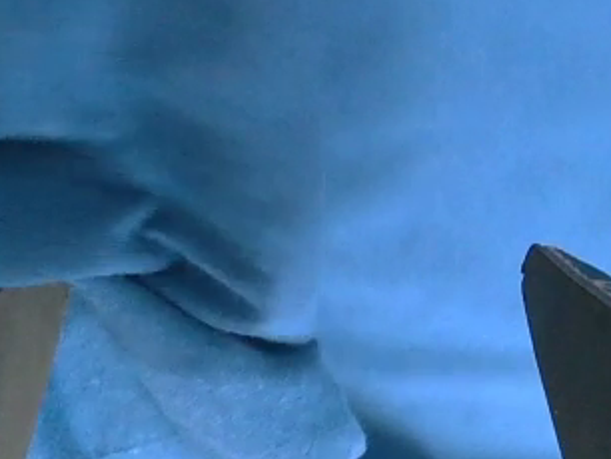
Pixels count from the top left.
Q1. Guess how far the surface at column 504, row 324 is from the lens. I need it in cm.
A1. About 23.0cm from the camera.

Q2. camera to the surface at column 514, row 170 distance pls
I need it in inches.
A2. The depth is 7.9in.

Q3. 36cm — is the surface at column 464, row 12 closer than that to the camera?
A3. Yes

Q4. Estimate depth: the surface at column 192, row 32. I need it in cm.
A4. Its depth is about 13.5cm.

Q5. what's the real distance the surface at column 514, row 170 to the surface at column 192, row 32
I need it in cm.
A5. Somewhere around 10.0cm.

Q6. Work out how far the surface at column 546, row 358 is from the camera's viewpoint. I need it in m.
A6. Maybe 0.139m.

